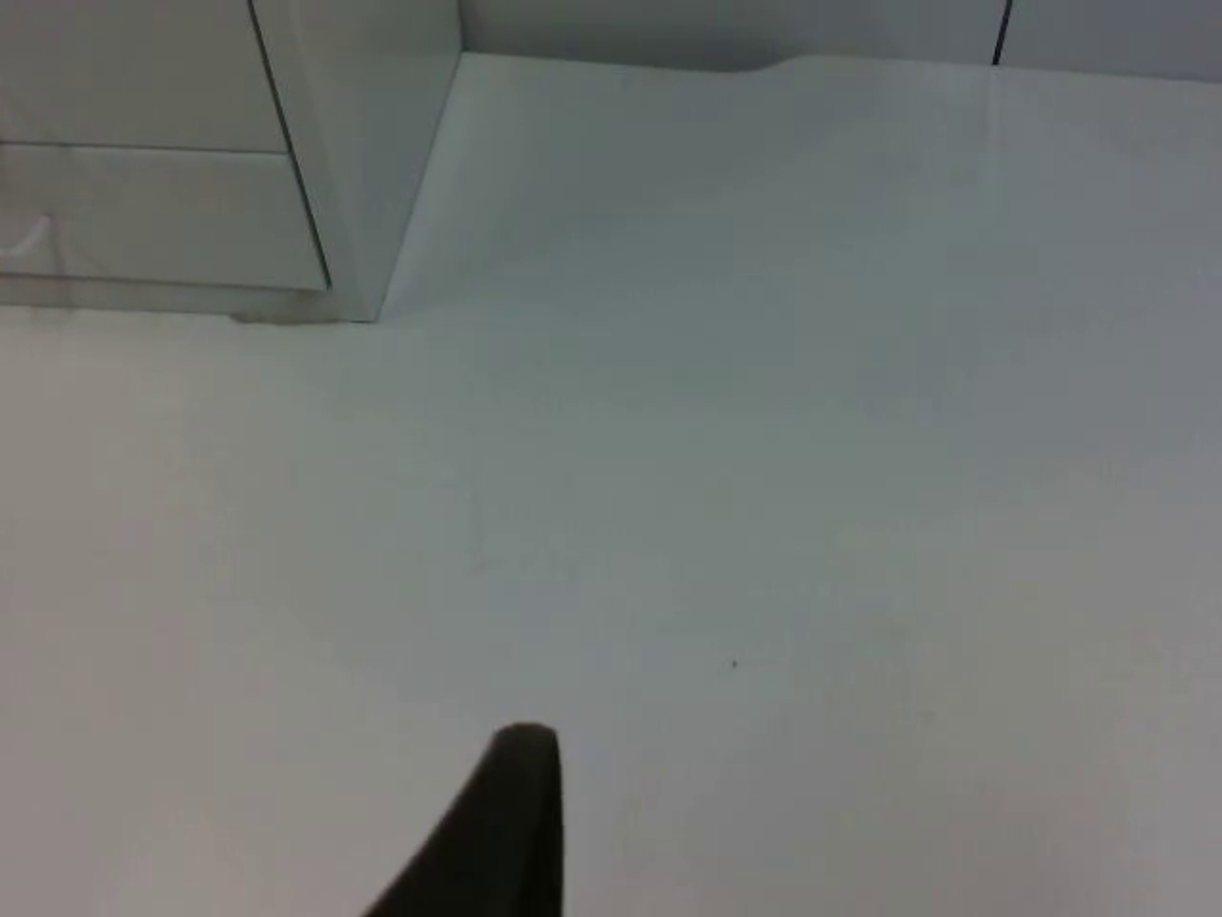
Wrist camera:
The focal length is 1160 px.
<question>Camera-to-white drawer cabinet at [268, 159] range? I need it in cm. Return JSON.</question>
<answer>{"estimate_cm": 50.2}</answer>
